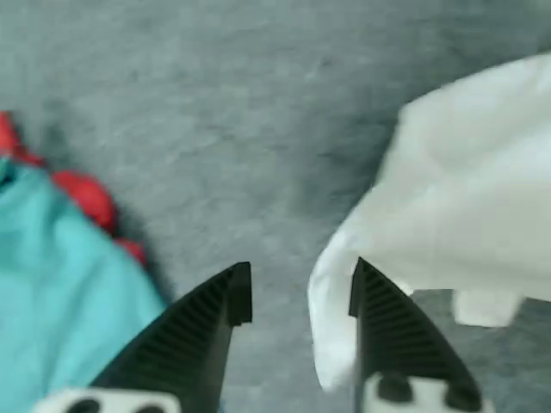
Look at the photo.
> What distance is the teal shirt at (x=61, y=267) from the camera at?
17.7 cm.
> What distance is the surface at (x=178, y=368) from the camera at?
8.6 cm.
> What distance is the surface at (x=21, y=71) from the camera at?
19.8 cm.
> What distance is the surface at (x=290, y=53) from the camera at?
18.3 cm.
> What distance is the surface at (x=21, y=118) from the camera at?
20.2 cm.
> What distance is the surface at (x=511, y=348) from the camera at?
18.8 cm.
